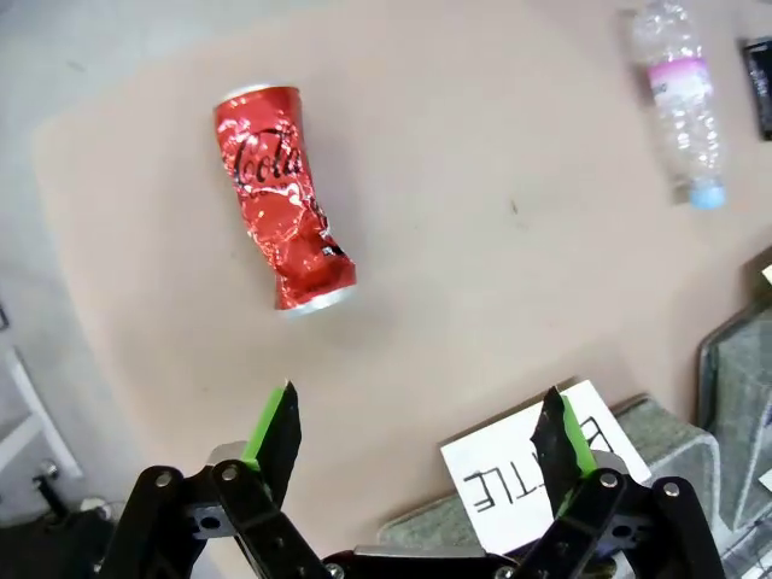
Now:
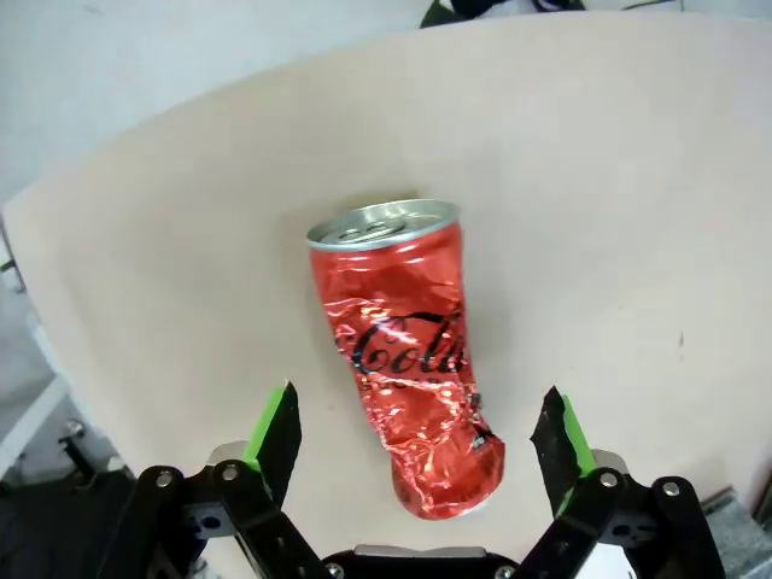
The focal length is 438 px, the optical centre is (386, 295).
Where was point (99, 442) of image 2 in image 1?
[73, 483]
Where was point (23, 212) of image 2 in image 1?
[43, 136]
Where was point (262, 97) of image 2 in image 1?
[197, 57]
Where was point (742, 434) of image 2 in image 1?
[631, 323]
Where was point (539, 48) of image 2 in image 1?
[358, 16]
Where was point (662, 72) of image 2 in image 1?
[450, 18]
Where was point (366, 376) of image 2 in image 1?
[243, 189]
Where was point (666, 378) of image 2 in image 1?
[510, 243]
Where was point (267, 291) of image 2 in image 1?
[193, 171]
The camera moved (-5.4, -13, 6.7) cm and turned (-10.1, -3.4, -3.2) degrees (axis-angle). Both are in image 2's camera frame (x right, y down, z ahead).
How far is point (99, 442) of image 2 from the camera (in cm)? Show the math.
Match in image 1: (73, 483)
Lens distortion: too large to triangulate
Estimated depth: about 118.4 cm
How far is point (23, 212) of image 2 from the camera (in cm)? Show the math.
Match in image 1: (43, 136)
Lens distortion: too large to triangulate
Estimated depth: about 15.6 cm
